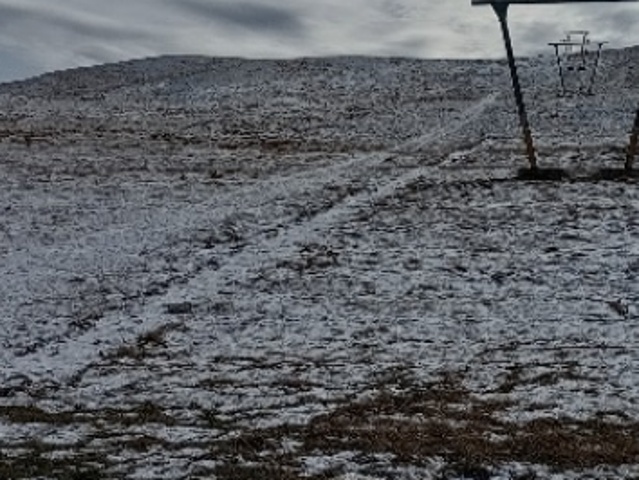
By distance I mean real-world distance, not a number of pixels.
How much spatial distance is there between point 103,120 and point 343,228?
117 ft

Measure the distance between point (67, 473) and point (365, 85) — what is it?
66.2m

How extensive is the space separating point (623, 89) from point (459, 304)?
47.8 meters

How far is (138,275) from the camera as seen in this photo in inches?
712

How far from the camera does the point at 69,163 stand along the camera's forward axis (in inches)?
1349

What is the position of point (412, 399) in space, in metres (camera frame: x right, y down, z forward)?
(1.05, 1.79, 10.66)

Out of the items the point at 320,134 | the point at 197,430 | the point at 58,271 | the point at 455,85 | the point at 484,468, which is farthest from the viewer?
the point at 455,85

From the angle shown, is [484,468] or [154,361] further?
[154,361]

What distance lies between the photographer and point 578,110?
164ft

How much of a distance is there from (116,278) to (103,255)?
6.98 ft

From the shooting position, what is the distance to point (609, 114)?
4625 cm

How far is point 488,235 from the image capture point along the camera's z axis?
2004 centimetres

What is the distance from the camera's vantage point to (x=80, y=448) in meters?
9.62

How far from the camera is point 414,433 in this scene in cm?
937

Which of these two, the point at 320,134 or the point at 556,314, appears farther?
the point at 320,134

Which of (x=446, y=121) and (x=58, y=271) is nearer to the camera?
(x=58, y=271)

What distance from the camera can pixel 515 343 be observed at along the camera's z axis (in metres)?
13.0

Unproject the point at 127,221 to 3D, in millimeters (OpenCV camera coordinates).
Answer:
(-4740, -480, 23979)

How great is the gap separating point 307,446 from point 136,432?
6.42 ft

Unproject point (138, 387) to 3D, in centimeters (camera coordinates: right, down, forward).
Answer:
(-220, 179, 1182)

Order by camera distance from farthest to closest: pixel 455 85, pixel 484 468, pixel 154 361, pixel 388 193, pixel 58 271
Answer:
pixel 455 85
pixel 388 193
pixel 58 271
pixel 154 361
pixel 484 468

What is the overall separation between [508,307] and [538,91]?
2036 inches

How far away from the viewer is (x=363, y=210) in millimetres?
24062
